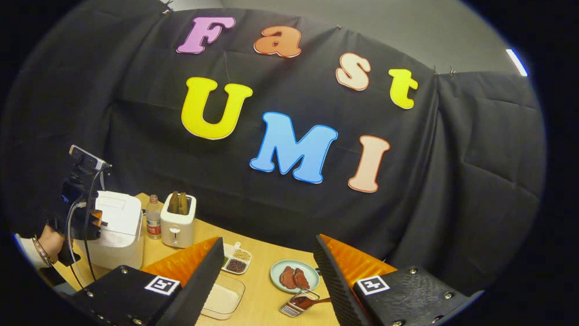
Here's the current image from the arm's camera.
Prompt: Which is farther from the spot the photo was taken from, pixel x=165, y=247 or pixel x=311, y=167?
Response: Pixel x=311, y=167

Prompt: Distance, pixel x=342, y=98 to pixel x=360, y=147? No need to be exact. Write numbers in words.
Response: Twenty-eight centimetres

Prompt: Tell me the distance from the viewpoint to pixel x=277, y=139. No need to be exact. Write numbers in words.
Response: Eighty-two centimetres

